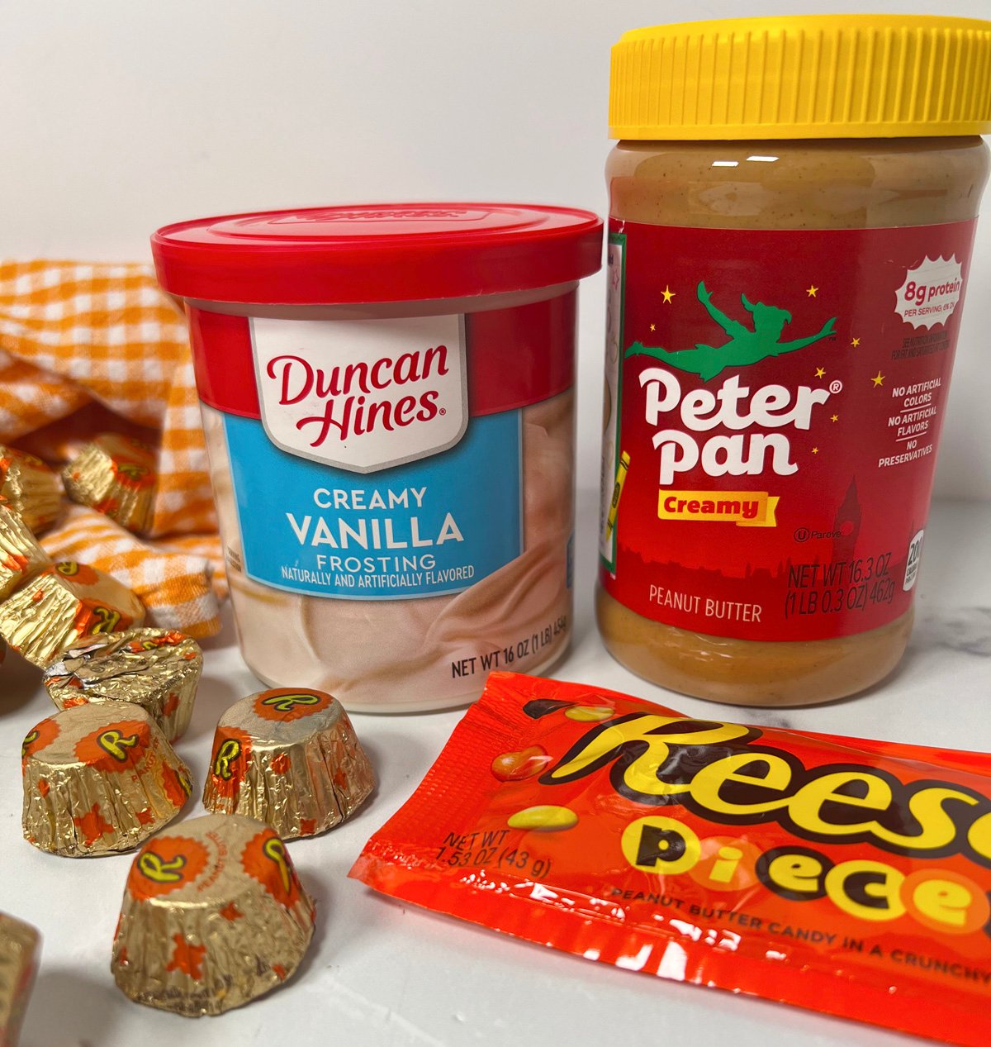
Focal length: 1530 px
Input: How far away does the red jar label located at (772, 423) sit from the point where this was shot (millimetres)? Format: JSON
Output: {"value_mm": 295}
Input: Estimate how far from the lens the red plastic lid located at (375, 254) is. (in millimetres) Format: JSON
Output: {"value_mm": 277}
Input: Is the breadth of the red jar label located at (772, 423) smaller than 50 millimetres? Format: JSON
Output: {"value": false}
